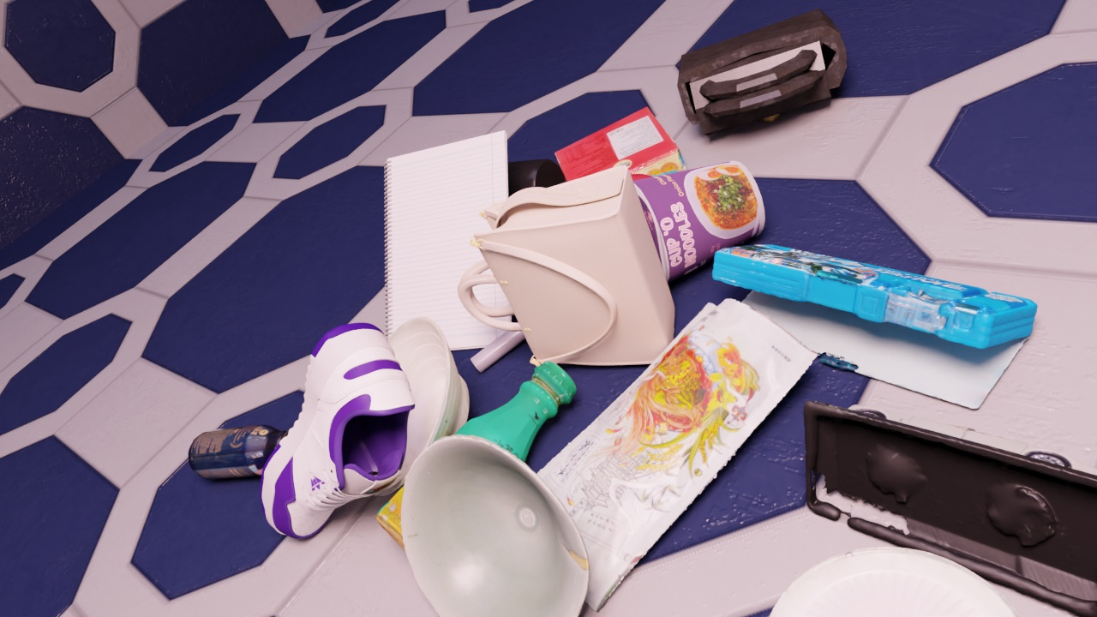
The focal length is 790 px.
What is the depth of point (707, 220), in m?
0.75
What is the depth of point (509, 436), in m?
0.67
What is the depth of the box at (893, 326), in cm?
66.5
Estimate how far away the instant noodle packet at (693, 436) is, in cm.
65.7
